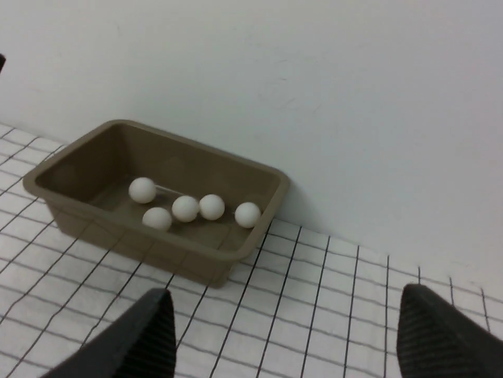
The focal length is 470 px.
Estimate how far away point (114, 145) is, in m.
0.707
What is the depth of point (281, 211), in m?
0.717
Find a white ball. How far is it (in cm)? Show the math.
Position in the image: (247, 213)
Edges: (240, 225), (253, 204)
Size in the image = sqrt((253 - 240)^2 + (225 - 204)^2) = 25 px
True size ≈ 3.5 cm
Distance = focal length * true size / size in the image = 470 * 3.5 / 25 = 65.8 cm
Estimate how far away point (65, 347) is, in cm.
48.2
